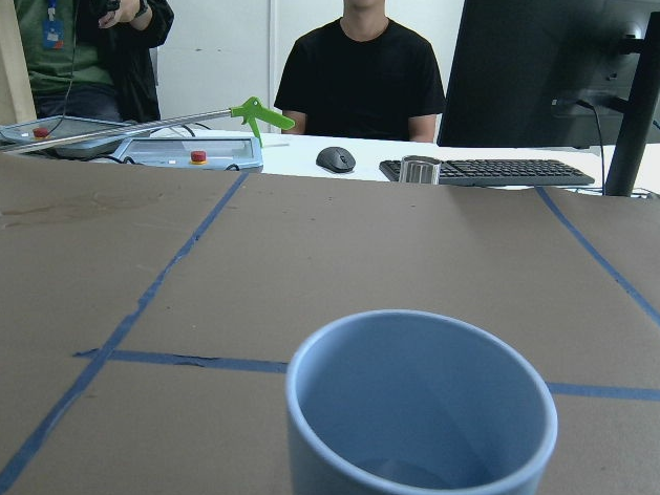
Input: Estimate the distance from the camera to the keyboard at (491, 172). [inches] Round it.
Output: 40 in
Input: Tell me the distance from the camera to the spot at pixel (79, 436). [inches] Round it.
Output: 10 in
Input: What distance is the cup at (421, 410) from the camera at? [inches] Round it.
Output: 7 in
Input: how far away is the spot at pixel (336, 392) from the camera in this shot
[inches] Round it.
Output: 7 in
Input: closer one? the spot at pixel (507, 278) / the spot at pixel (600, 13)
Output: The spot at pixel (507, 278)
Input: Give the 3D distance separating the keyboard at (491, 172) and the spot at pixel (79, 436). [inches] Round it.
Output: 37 in
